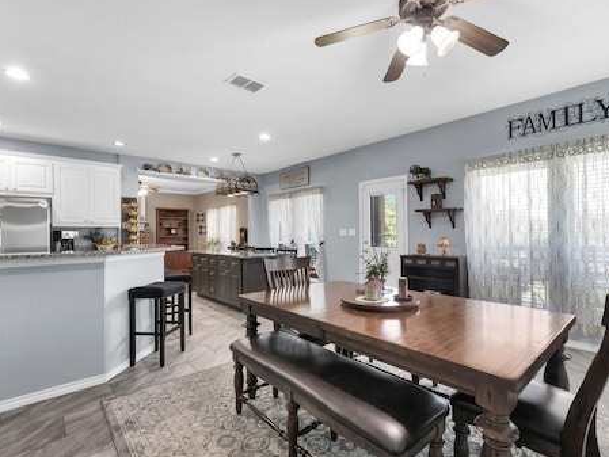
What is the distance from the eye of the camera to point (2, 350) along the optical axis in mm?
2365

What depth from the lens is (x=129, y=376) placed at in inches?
113

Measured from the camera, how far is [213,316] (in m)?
4.93

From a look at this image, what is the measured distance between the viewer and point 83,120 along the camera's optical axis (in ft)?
13.9

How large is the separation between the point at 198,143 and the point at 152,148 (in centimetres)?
87

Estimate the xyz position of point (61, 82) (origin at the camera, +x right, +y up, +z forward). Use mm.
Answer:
(-2280, 1379, 3254)

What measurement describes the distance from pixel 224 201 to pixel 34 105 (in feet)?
17.3

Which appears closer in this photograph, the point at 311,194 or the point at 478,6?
the point at 478,6

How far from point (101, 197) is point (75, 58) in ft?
9.97

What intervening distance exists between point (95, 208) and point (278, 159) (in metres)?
3.17

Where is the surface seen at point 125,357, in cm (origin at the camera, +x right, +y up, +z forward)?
(-165, -120, 306)

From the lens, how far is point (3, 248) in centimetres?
449

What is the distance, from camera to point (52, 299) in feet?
8.40

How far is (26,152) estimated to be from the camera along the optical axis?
16.3 ft

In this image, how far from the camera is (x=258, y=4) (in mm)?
2146

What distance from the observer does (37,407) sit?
2.38m

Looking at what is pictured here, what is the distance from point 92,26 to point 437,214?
407 cm

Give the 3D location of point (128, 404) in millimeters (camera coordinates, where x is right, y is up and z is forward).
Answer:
(-1271, -1288, 2386)

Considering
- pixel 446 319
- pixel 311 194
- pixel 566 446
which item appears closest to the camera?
pixel 566 446

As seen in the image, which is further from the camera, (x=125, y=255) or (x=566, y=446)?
(x=125, y=255)

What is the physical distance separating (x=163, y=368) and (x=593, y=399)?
3.11 meters

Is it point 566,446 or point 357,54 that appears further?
point 357,54

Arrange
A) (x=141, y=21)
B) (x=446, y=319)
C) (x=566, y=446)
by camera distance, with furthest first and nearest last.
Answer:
1. (x=141, y=21)
2. (x=446, y=319)
3. (x=566, y=446)
